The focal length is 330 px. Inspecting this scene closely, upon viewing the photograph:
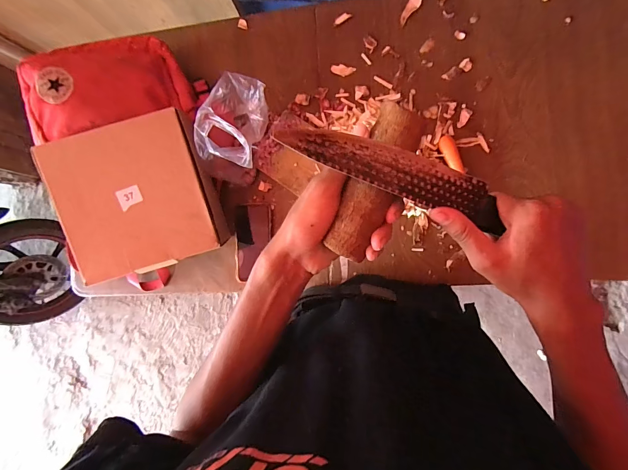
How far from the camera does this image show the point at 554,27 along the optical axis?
2.035ft

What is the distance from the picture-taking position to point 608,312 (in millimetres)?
1296

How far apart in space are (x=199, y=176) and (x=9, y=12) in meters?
1.089

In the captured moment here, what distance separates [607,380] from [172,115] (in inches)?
26.21

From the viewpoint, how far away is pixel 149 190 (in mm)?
595

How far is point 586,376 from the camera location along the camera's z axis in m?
0.265

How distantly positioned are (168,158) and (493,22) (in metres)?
0.664

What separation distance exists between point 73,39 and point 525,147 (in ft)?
4.815

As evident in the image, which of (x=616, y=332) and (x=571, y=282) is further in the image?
(x=616, y=332)

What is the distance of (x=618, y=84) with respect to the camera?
60.0 centimetres

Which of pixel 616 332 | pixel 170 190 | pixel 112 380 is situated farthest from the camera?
pixel 112 380

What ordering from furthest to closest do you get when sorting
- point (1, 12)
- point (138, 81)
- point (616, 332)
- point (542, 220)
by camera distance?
point (616, 332)
point (1, 12)
point (138, 81)
point (542, 220)

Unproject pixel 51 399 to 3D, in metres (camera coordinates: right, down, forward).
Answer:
(-1.296, 0.813, 1.631)

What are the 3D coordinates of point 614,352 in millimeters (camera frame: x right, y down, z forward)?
(1141, 448, 1255)

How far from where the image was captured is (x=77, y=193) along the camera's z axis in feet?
1.891

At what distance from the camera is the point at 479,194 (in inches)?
11.09

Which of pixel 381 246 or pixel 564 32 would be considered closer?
pixel 381 246

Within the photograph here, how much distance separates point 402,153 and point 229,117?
501mm

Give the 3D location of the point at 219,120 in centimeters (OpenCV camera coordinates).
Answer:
(-15.1, -18.4, 52.9)

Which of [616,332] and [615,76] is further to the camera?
[616,332]

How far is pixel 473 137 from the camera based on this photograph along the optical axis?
0.638 metres

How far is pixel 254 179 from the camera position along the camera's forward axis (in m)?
0.702

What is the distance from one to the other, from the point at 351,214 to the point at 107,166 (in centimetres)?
51.0
